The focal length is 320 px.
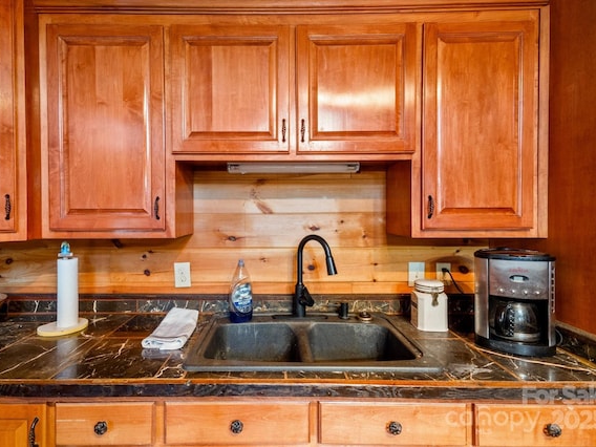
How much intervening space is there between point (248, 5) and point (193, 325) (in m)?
1.32

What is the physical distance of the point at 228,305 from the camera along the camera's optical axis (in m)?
1.60

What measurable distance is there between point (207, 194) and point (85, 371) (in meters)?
0.89

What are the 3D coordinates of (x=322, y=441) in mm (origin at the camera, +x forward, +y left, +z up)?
(975, -74, -659)

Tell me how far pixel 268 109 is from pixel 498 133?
3.00 feet

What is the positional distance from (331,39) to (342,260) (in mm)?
987

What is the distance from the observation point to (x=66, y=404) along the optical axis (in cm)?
96

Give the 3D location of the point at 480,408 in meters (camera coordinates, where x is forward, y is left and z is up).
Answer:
(0.96, -0.54, -0.55)

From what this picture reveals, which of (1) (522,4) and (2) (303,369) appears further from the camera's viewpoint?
(1) (522,4)

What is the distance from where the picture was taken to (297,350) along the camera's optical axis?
1.40 meters

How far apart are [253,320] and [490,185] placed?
1.16 meters

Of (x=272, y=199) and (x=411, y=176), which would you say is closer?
(x=411, y=176)

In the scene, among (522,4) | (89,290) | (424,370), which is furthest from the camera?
(89,290)

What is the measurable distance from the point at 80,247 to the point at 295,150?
118 centimetres

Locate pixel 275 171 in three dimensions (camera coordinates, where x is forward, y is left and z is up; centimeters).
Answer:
(154, 11, 25)

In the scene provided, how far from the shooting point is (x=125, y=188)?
1.28 m

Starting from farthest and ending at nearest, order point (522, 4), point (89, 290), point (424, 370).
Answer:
point (89, 290), point (522, 4), point (424, 370)

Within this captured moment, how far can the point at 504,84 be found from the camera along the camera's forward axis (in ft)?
4.17

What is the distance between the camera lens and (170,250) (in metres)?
1.62

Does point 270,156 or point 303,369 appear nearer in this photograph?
point 303,369

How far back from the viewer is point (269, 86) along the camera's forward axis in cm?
129

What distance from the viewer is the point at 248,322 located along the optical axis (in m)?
1.47

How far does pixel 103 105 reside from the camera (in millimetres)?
1269
